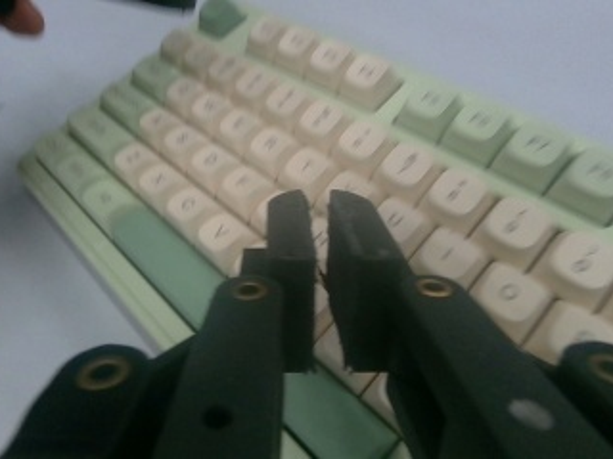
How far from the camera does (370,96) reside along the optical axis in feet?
0.52

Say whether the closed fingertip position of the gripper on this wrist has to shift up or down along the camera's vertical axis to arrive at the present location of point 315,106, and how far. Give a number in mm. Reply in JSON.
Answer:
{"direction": "up", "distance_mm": 55}

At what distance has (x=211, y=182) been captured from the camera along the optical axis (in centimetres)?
15.1

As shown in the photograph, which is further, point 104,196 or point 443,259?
point 104,196

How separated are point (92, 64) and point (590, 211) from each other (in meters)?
0.27

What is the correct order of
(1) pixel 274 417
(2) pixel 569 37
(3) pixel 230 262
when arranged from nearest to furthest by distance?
(1) pixel 274 417, (3) pixel 230 262, (2) pixel 569 37

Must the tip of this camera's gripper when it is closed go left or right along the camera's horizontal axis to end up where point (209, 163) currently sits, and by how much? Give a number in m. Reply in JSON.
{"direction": "left", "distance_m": 0.040}

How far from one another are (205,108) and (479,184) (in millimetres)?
110

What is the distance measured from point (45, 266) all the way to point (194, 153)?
85 millimetres

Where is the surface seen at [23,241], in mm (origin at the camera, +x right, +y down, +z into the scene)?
(-130, 6, 184)

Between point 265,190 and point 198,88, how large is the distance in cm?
6.7

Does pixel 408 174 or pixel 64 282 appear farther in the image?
pixel 64 282

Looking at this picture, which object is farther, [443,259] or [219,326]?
[443,259]

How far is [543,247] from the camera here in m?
0.12

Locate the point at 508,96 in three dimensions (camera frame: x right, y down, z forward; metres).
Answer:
(0.092, -0.061, 0.194)

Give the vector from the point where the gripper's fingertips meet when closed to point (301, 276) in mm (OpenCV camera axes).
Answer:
(-4, 0, -35)

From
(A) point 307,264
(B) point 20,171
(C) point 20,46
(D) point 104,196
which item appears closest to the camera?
(A) point 307,264

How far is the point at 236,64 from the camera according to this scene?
17.8 cm

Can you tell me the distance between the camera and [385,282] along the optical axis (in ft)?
0.25

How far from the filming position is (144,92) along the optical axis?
18.9 centimetres

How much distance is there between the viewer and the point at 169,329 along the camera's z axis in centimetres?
12.9

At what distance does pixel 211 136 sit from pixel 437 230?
0.314 feet

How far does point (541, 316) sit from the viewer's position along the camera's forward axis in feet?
0.36

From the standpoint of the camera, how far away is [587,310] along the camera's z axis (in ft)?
0.36

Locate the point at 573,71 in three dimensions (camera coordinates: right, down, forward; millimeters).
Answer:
(123, -73, 197)

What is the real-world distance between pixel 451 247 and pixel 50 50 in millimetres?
289

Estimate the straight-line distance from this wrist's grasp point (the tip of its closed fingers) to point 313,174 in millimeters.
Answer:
41
